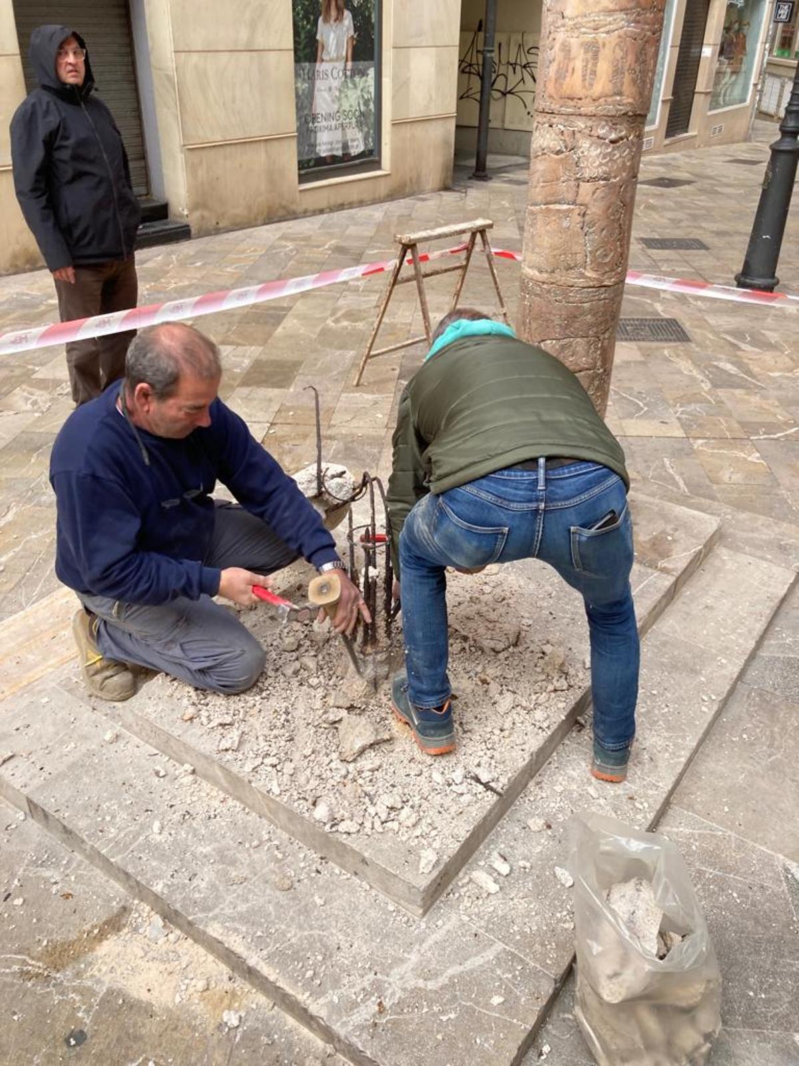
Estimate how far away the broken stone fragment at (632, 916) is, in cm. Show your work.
Edges: (610, 887), (657, 955)
True size ≈ 20.3 cm
Size in the image = sqrt((657 - 610)^2 + (955 - 887)^2) = 83 px
Focal length ≈ 850 px
Distance from the camera = focal length * true size / size in the image = 850 * 20.3 / 83 = 207.9 cm
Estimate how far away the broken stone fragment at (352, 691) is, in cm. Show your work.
Edges: (358, 675), (334, 707)
True size ≈ 13.7 cm
Size in the image = sqrt((358 - 334)^2 + (707 - 675)^2) = 40 px
Distance from the camera = focal length * true size / size in the image = 850 * 13.7 / 40 = 291.1 cm
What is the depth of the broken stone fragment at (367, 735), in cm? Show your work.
Edges: (338, 738), (390, 738)
True size ≈ 16.9 cm
Size in the image = 390 - 338 = 52 px
Distance from the camera = focal length * true size / size in the image = 850 * 16.9 / 52 = 276.2 cm
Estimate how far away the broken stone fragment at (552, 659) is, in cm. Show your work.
Edges: (554, 645), (554, 677)
True size ≈ 11.6 cm
Size in the image = 677 - 645 = 32 px
Distance from the camera = focal length * true size / size in the image = 850 * 11.6 / 32 = 308.1 cm
